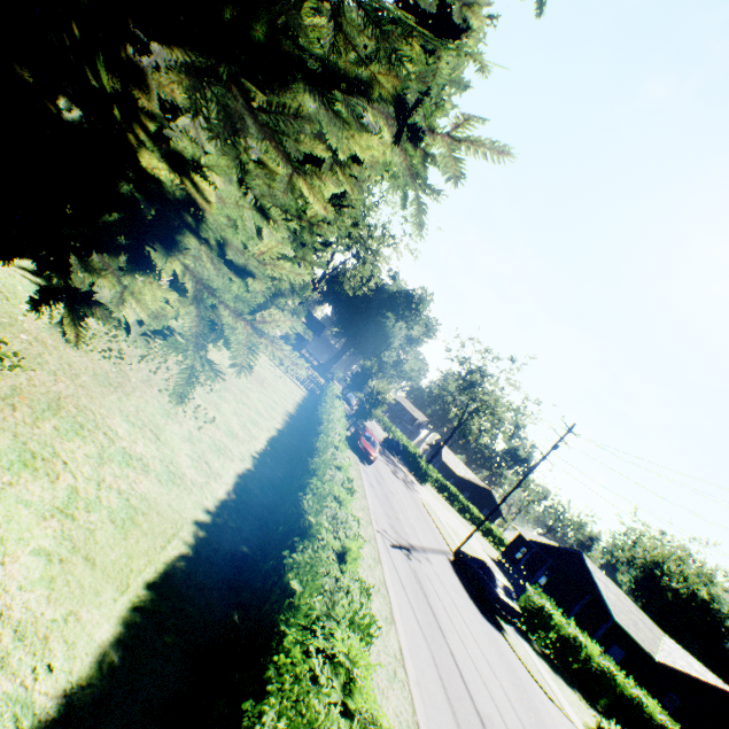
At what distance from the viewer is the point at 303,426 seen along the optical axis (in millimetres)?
17809

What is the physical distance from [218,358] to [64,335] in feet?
38.1

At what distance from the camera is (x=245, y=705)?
2617 millimetres

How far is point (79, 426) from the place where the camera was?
6.00m

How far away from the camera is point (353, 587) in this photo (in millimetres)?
4506

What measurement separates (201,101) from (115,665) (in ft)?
19.9

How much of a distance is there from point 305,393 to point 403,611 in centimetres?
2155

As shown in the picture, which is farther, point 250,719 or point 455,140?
point 455,140

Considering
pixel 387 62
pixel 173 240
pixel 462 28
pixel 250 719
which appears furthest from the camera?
pixel 462 28

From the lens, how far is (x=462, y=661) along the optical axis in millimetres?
10739

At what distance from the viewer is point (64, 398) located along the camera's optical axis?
20.5 feet

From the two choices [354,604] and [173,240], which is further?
[173,240]

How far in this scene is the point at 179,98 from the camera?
12.4 ft

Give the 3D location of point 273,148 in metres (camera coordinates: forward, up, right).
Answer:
(4.09, 2.40, -1.01)

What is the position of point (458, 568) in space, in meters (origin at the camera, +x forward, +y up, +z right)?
(21.33, -11.87, 5.45)

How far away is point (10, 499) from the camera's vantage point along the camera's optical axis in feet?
13.6

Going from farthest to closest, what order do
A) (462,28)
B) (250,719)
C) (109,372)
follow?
(462,28) > (109,372) > (250,719)

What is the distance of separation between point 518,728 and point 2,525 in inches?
516

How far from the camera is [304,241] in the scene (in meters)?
6.31

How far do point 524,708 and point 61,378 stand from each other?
15.7 m

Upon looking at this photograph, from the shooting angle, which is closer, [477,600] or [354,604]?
[354,604]

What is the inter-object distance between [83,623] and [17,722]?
93cm

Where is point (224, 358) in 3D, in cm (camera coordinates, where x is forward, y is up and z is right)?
(1764, 26, -674)
